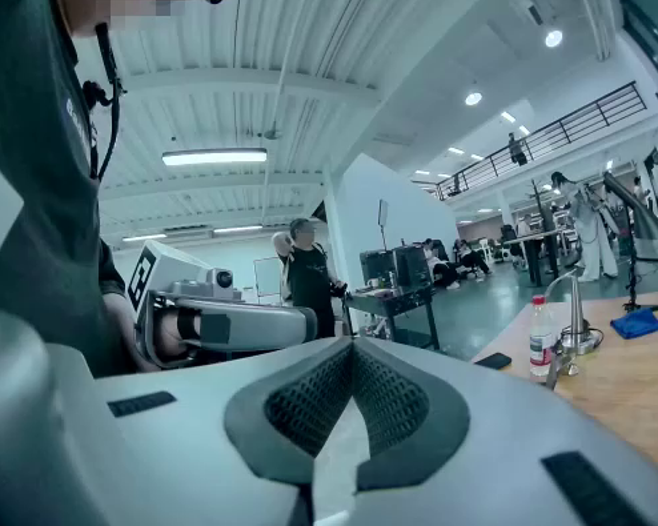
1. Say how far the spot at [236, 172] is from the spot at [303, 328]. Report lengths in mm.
3612 mm
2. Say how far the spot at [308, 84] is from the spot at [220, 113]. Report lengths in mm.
996 mm
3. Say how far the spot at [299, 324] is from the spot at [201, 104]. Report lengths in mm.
2448 mm
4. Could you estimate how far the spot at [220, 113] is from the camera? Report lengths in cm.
169.9 cm
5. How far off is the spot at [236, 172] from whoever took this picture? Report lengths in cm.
303.6 cm
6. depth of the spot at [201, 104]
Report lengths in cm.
151.2 cm
